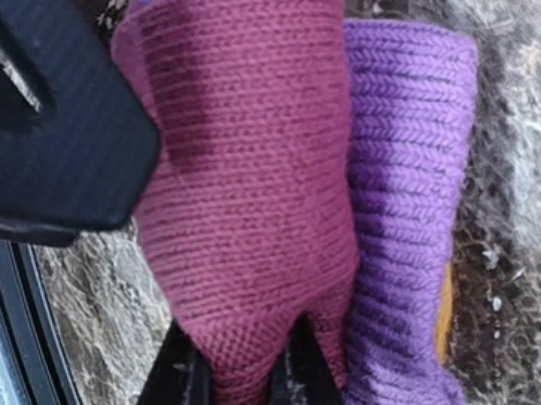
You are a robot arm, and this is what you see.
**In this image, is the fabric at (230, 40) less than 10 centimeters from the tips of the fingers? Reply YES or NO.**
YES.

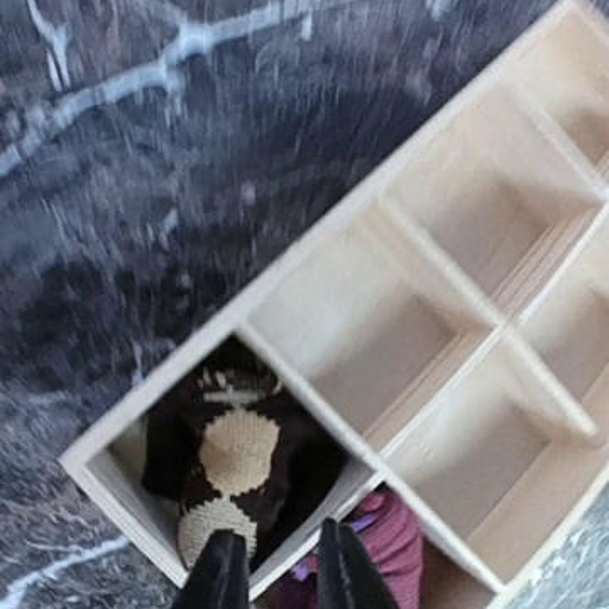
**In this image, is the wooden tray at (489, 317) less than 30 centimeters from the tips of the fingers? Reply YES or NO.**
YES.

